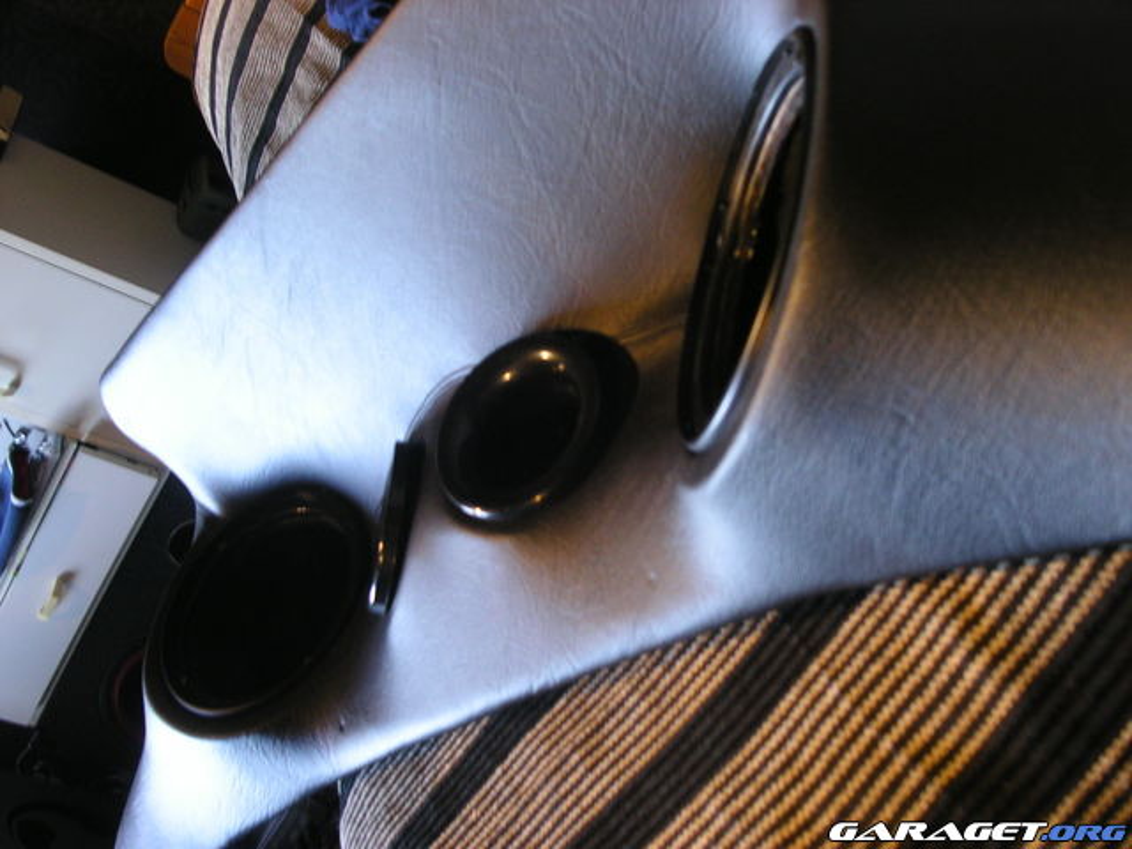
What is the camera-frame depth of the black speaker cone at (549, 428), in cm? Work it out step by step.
Edge pixels: (439, 425), (622, 425)
Real span parallel to the image plane ≈ 8.1 cm
Span in the image = 622 − 439 = 183 px
Focal length ≈ 1240 px
Distance = focal length × real span ÷ span in the image = 1240 × 8.1 ÷ 183 = 54.9 cm
